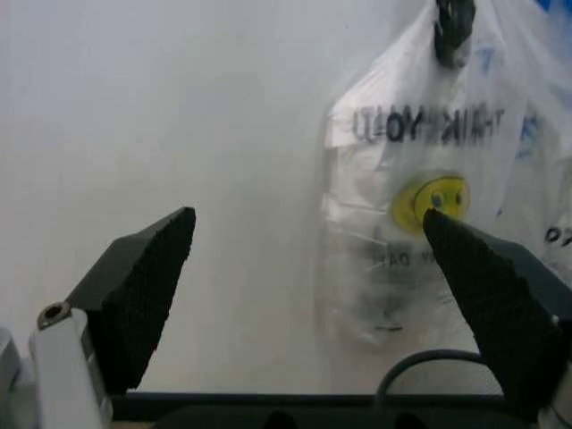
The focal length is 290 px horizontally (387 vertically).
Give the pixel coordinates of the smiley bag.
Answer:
(419,206)

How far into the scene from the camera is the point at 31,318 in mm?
533

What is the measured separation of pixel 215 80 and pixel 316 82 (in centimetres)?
15.2

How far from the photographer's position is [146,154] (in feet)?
1.52

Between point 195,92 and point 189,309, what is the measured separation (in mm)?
283

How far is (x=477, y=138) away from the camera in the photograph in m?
0.43

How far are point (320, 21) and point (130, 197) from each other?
1.196ft

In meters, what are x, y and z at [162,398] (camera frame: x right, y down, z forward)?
(-0.237, 0.266, 0.565)

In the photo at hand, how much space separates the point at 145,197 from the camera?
0.48 m

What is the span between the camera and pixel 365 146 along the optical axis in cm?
43.1

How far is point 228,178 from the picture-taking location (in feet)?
1.54

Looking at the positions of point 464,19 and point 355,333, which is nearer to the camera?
point 464,19

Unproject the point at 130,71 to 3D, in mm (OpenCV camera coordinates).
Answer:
(-231, -164, 434)

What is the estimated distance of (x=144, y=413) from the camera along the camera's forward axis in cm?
56.9

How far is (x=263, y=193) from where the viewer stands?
0.47 meters

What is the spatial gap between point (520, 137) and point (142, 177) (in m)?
0.59

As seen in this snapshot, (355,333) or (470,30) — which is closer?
(470,30)
